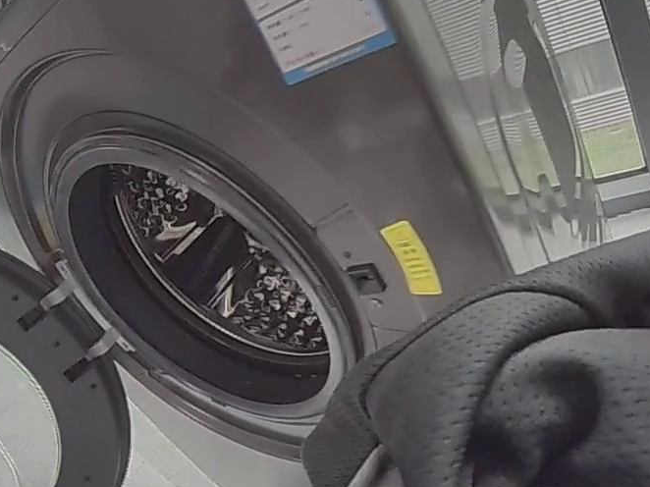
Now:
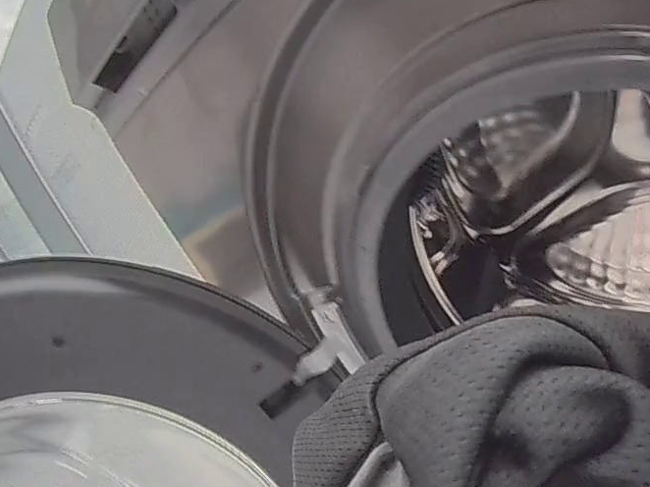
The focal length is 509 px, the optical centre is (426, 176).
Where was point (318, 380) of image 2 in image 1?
[57, 308]
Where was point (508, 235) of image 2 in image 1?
hidden
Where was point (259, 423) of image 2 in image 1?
[18, 334]
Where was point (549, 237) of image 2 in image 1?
hidden
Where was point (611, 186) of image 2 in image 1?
hidden
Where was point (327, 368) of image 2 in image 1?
[63, 300]
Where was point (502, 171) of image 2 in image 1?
hidden
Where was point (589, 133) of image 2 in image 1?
hidden
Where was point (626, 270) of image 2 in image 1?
hidden
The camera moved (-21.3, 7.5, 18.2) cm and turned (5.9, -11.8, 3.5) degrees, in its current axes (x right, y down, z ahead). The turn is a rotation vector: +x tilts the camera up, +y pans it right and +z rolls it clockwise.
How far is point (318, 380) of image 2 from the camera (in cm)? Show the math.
Match in image 1: (57, 308)
Lens distortion: too large to triangulate
Estimated depth ≈ 33.7 cm
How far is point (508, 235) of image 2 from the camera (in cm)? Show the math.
Match in image 1: hidden, so can't triangulate
Estimated depth ≈ 62.7 cm
